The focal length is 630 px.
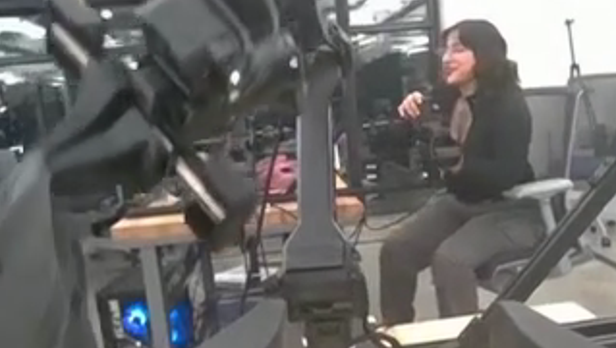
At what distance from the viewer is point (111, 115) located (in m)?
0.383

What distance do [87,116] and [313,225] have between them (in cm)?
31.4

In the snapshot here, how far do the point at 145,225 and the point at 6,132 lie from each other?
3.136 meters

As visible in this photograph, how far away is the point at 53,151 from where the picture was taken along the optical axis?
1.215ft

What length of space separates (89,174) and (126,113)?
0.044 meters

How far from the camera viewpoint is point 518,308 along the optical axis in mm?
100

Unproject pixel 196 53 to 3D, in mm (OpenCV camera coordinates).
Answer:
(-69, -74, 397)

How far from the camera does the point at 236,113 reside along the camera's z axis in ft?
1.470

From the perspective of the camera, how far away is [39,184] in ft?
1.199

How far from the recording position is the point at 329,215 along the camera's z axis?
64.6cm

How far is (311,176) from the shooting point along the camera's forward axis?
64.5 centimetres

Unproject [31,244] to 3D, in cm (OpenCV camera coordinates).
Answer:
(-15.7, 4.1, 36.0)

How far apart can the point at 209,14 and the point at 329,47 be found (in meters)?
0.222

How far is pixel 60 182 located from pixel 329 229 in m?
0.323

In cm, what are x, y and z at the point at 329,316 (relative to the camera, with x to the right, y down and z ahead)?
(2.3, 15.2, 66.1)

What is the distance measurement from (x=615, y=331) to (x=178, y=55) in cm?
59.2

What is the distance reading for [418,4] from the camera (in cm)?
466.2

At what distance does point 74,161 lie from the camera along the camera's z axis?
0.373 m
